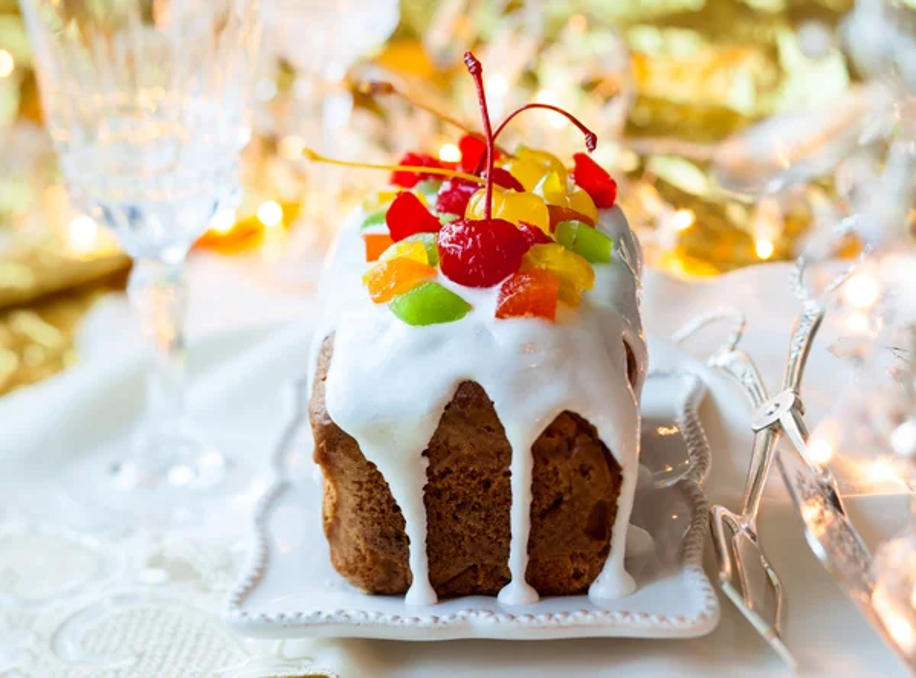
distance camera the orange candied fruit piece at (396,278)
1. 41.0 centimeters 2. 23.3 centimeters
1
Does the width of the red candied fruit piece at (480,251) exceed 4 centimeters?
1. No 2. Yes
1
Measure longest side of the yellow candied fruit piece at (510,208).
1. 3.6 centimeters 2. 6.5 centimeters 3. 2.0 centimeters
3
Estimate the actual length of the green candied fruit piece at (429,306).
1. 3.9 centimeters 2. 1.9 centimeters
2
